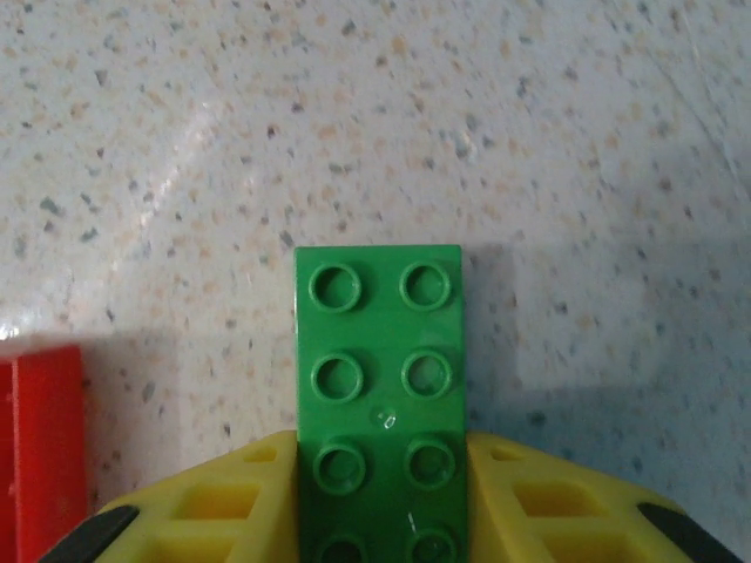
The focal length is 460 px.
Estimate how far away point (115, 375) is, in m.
0.10
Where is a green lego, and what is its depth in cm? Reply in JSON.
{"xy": [381, 481], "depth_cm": 8.3}
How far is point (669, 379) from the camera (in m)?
0.12
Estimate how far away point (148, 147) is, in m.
0.10
